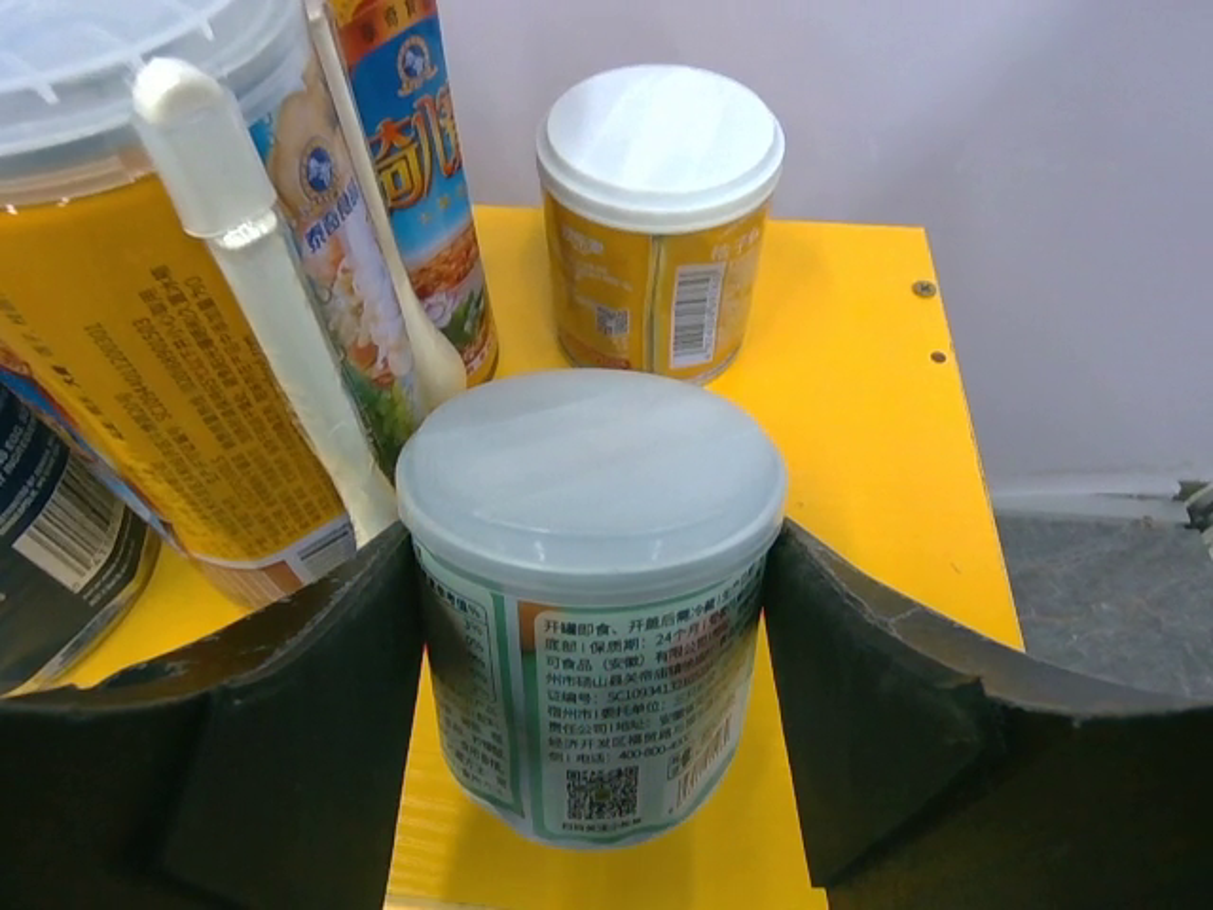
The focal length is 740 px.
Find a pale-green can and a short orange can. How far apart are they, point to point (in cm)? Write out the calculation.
Pale-green can: pixel (592, 588), depth: about 10.4 cm
Short orange can: pixel (658, 209), depth: about 17.9 cm
Difference across the image: about 8.0 cm
Depth difference = 17.9 - 10.4 = 7.5 cm
Total distance = sqrt(difference across the image^2 + depth difference^2) = sqrt(8.0^2 + 7.5^2) = 11.0 cm
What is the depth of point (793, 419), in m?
0.23
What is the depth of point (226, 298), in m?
0.10
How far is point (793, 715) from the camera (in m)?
0.12
